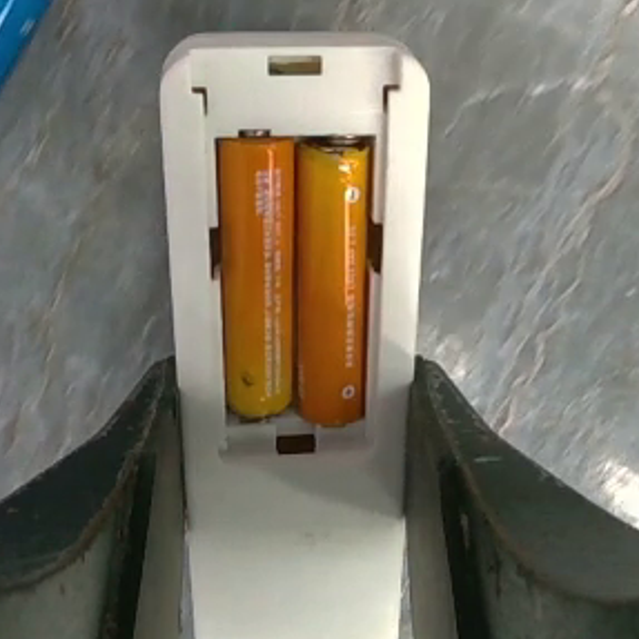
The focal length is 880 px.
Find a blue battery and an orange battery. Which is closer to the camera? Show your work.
Blue battery: at (14, 3), depth ≈ 14.4 cm
Orange battery: at (254, 161), depth ≈ 11.7 cm
Compare the depths: 11.7 < 14.4
Answer: orange battery
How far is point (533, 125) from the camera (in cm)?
16.2
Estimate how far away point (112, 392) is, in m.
0.180
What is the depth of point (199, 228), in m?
0.121
